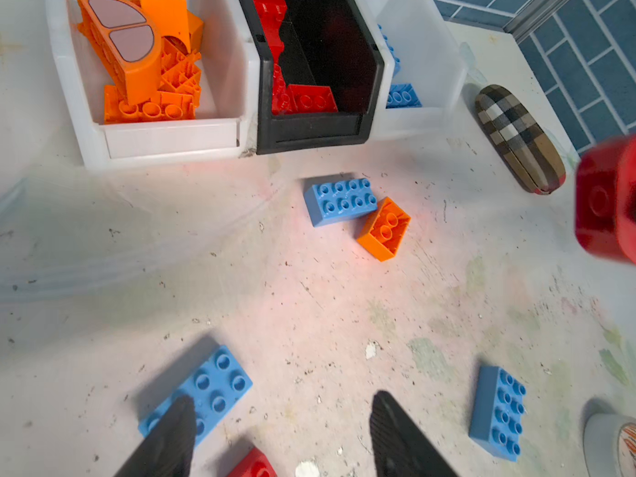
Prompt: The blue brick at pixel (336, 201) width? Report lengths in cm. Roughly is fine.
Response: 3 cm

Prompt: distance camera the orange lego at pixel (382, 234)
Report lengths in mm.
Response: 291 mm

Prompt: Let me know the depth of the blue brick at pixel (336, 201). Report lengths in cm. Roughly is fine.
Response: 28 cm

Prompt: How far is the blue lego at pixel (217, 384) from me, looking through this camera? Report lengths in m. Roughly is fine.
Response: 0.19 m

